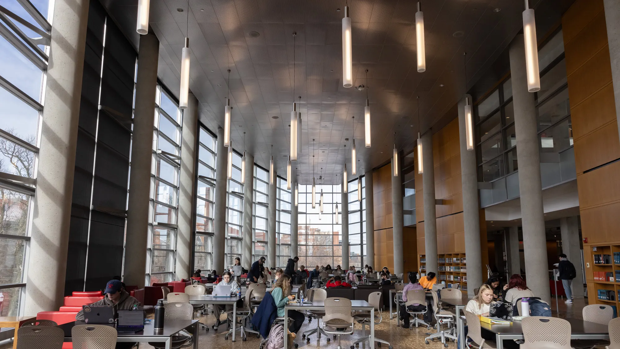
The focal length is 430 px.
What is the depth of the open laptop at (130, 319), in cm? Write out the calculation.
Edge pixels: (117, 321), (143, 321)
True size ~ 27.7 cm
Apparent size = 143 - 117 = 26 px
Distance = focal length * true size / apparent size = 430 * 27.7 / 26 = 458.1 cm
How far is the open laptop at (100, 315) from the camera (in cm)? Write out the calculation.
Edge pixels: (83, 314), (113, 314)
True size ~ 32.8 cm
Apparent size = 113 - 83 = 30 px
Distance = focal length * true size / apparent size = 430 * 32.8 / 30 = 470.1 cm
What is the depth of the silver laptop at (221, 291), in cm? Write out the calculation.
Edge pixels: (212, 292), (230, 292)
True size ~ 35.7 cm
Apparent size = 230 - 212 = 18 px
Distance = focal length * true size / apparent size = 430 * 35.7 / 18 = 852.8 cm
